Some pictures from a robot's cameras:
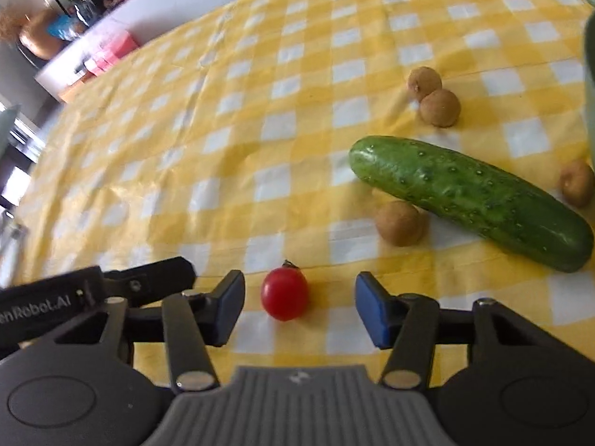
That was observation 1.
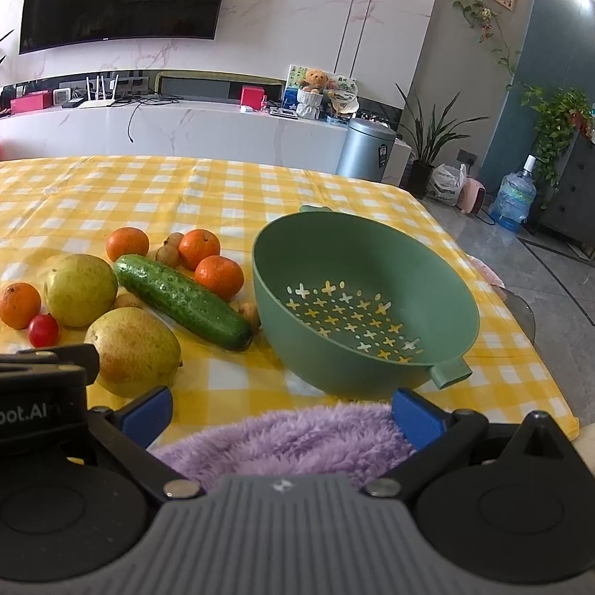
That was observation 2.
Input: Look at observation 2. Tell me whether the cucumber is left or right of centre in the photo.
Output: Left.
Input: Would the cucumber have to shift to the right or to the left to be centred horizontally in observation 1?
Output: Left.
